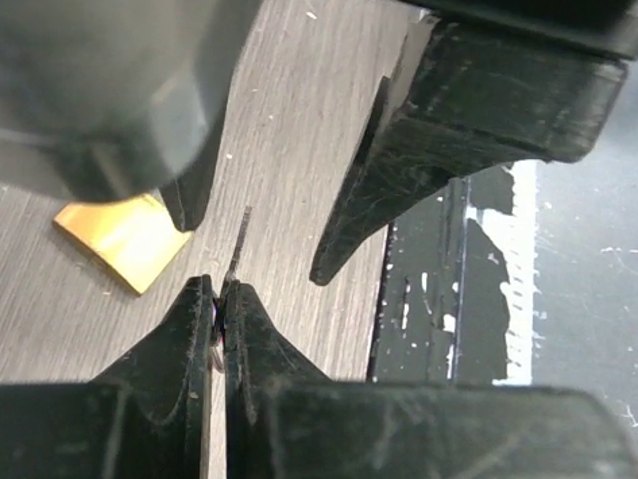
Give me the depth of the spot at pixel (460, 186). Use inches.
Around 19.1 in.
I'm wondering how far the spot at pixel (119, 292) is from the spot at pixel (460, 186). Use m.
Best guess: 0.285 m.
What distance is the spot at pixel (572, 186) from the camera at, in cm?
Around 54.7 cm.
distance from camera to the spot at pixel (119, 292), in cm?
About 33.0 cm.
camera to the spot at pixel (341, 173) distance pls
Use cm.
Close to 43.6 cm.
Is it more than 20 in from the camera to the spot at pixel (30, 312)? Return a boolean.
false
